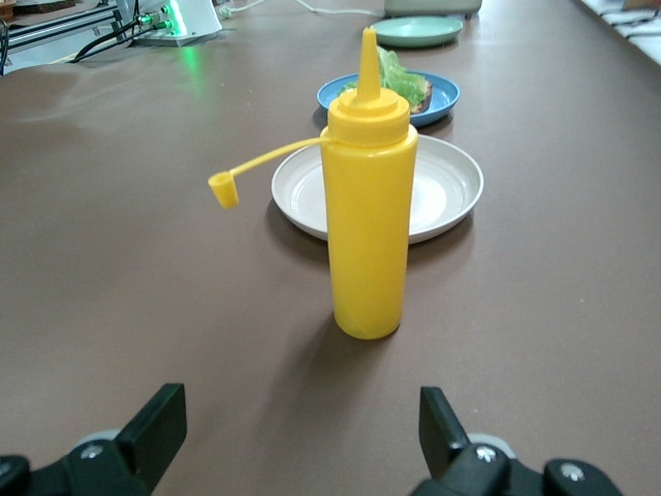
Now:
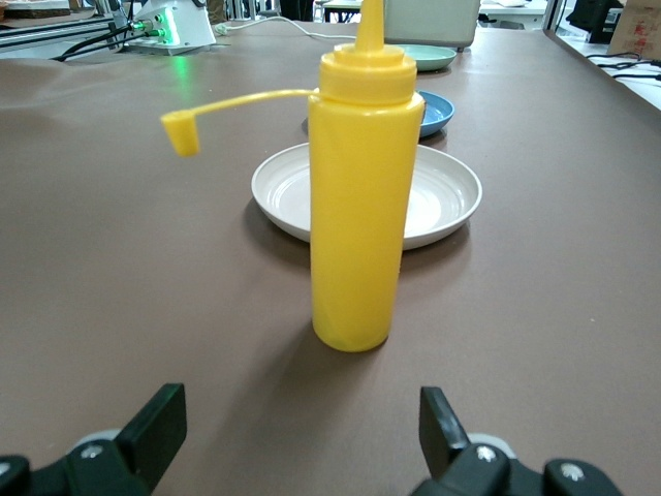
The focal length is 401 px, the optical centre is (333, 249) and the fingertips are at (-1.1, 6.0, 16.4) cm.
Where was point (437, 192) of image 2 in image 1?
[443, 183]
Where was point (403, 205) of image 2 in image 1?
[406, 220]
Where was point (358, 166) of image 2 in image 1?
[366, 196]
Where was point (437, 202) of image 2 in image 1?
[443, 192]
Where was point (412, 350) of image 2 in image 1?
[421, 336]
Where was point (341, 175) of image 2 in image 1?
[351, 202]
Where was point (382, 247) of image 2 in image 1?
[389, 257]
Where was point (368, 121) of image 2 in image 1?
[371, 161]
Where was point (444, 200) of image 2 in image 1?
[449, 191]
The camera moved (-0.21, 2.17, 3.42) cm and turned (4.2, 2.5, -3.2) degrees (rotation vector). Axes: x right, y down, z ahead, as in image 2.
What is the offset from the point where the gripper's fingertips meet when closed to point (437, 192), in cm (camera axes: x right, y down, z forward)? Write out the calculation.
In image 1: (443, 183)
Lens distortion: small
Without the rotation = (443, 183) rotated by (-4.2, -2.5, 3.2) degrees = (426, 219)
Shift in y = 219 - 192 = 27 px
Pixels from centre = 219 - 249 = -30 px
Depth = (focal length · move down - pixels from centre · move ahead) / shift = (401 · 2.17 - (-30) · 3.42) / 27 = (870.17 - (-102.6)) / 27 = 972.77 / 27 = 36.0 cm
Right of the camera = (x - centre x) · depth / focal length = (437 - 333) · 36.0 / 401 = 9.3 cm
Down from the camera = (y - centre y) · depth / focal length = (192 - 249) · 36.0 / 401 = -5.1 cm
From the fingertips = (right, down, depth) - fingertips = (9.3, -5.1, 36.0) - (-1.1, 6.0, 16.4) = (10.4, -11.1, 19.6) cm
Between the fingers? no
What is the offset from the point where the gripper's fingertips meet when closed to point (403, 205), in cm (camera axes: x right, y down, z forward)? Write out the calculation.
In image 1: (406, 220)
Lens distortion: small
Without the rotation = (406, 220) rotated by (-4.2, -2.5, 3.2) degrees = (389, 253)
Shift in y = 253 - 205 = 48 px
Pixels from centre = 253 - 249 = 4 px
Depth = (focal length · move down - pixels from centre · move ahead) / shift = (401 · 2.17 - 4 · 3.42) / 48 = (870.17 - 13.68) / 48 = 856.49 / 48 = 17.8 cm
Right of the camera = (x - centre x) · depth / focal length = (403 - 333) · 17.8 / 401 = 3.1 cm
Down from the camera = (y - centre y) · depth / focal length = (205 - 249) · 17.8 / 401 = -2.0 cm
From the fingertips = (right, down, depth) - fingertips = (3.1, -2.0, 17.8) - (-1.1, 6.0, 16.4) = (4.2, -8.0, 1.4) cm
Between the fingers? no
